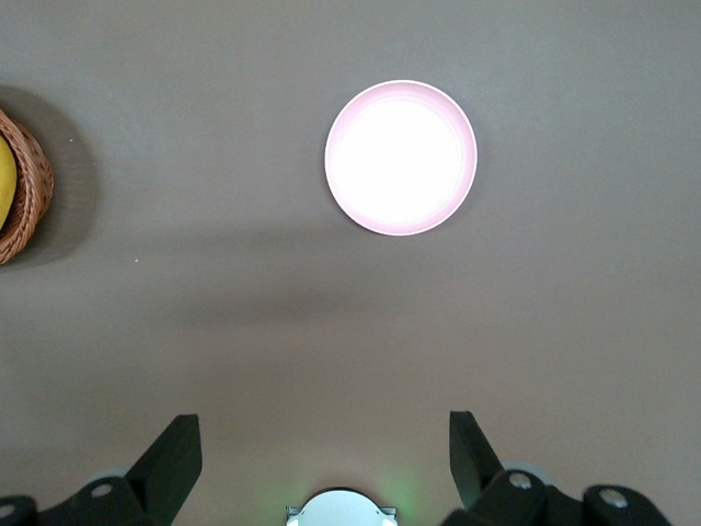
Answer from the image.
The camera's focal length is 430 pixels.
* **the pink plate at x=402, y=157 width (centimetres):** 20
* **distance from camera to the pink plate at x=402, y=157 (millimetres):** 559
